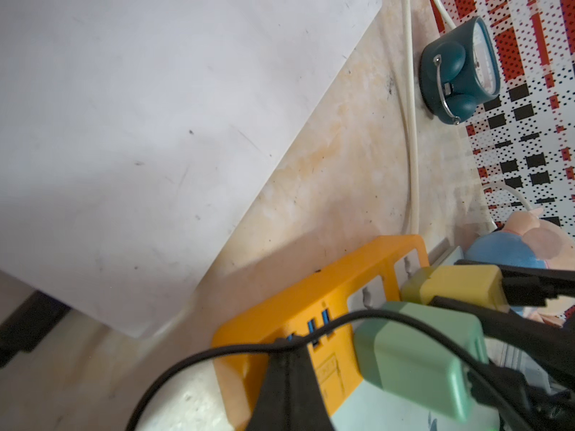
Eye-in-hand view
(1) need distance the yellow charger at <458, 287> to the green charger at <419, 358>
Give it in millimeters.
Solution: roughly 60 millimeters
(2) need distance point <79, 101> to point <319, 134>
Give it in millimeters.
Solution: roughly 126 millimeters
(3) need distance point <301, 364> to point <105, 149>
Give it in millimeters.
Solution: roughly 93 millimeters
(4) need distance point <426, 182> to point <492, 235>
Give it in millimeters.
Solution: roughly 102 millimeters
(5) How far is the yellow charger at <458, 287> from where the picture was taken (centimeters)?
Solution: It's about 13.9 centimeters away.
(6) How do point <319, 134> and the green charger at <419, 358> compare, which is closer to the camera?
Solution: The green charger at <419, 358> is in front.
